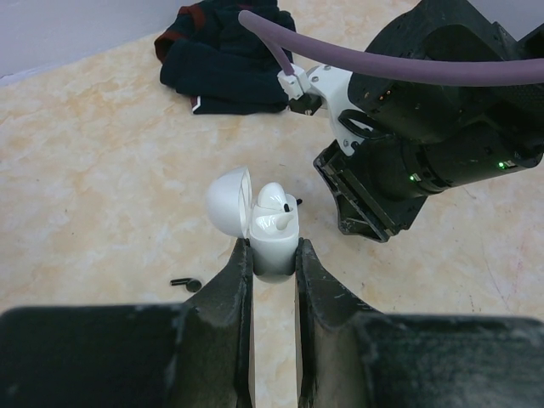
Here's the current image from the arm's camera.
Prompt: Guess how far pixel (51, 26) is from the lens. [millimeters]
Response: It's about 460 mm away.

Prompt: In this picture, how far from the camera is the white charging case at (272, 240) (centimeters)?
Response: It's roughly 12.5 cm from the lens.

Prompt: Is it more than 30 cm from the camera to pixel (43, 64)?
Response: yes

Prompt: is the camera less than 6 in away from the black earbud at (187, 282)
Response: no

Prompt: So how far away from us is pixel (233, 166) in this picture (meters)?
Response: 0.418 m.

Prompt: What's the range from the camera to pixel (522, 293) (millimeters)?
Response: Estimated at 355 mm.

